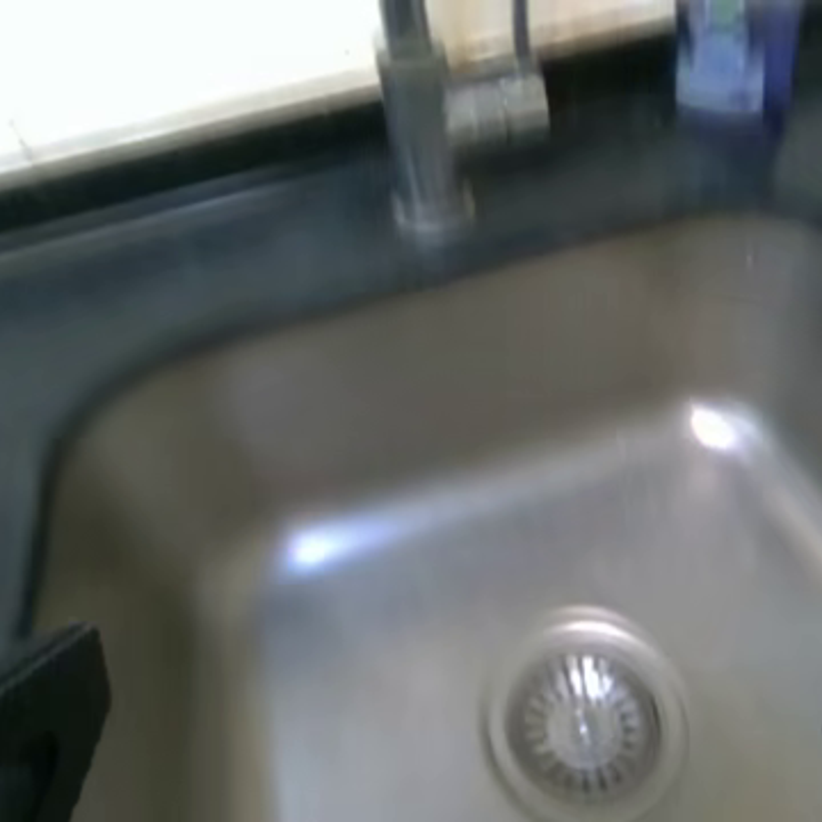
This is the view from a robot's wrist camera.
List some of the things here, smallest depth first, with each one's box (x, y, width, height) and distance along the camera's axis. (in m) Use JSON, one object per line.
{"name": "metal faucet", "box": [379, 0, 169, 242], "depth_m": 0.410}
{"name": "metal sink strainer", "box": [486, 607, 199, 215], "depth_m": 0.423}

